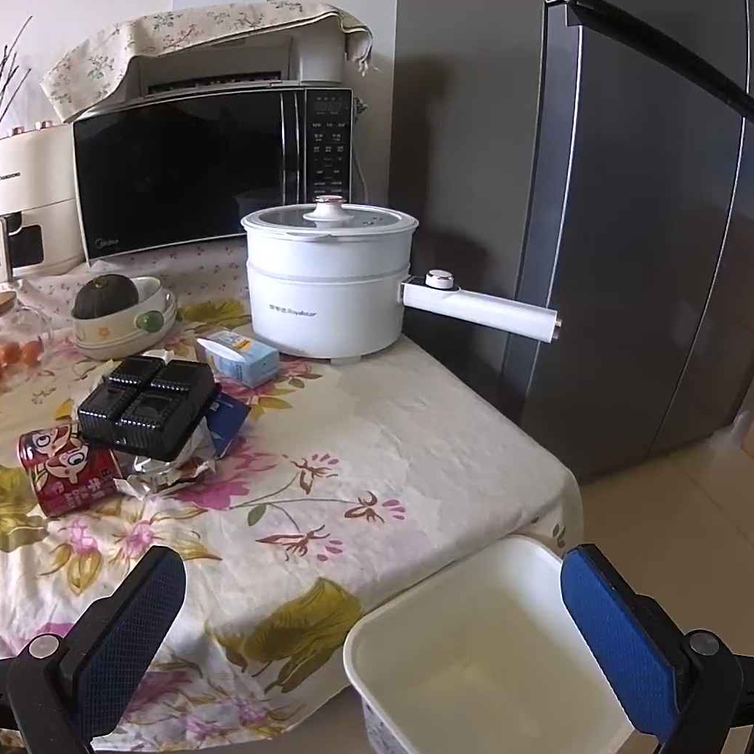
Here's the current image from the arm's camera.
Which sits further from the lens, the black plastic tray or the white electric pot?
white electric pot
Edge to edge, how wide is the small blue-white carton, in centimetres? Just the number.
5.7
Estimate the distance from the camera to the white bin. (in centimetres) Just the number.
50.0
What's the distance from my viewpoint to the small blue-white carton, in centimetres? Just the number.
51.2
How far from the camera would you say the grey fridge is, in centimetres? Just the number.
47.2
